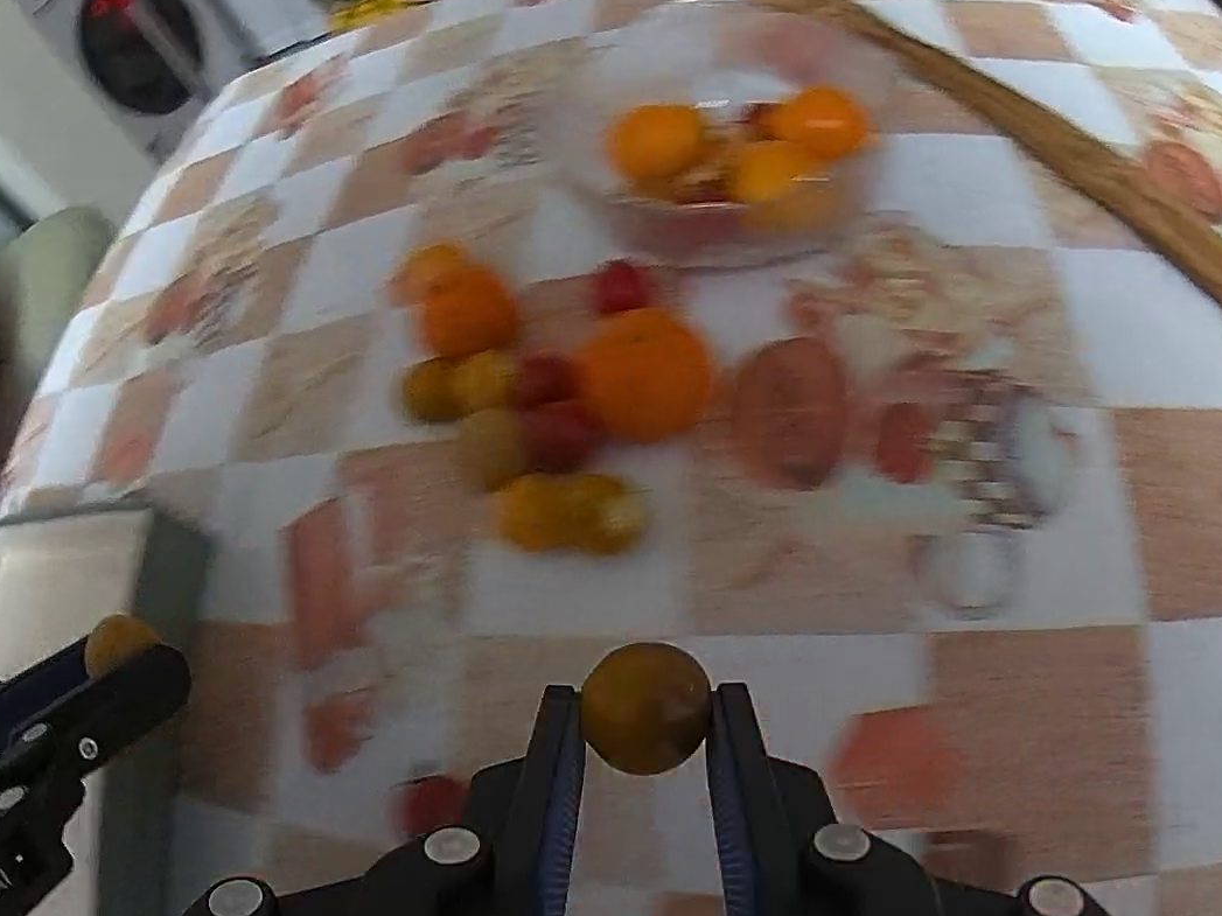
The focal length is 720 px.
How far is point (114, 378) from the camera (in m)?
0.318
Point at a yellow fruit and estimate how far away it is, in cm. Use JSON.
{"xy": [655, 139], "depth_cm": 22.5}
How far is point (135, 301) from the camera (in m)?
0.343
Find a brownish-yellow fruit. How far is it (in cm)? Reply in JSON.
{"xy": [648, 692], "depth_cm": 10.5}
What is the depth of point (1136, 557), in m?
0.160
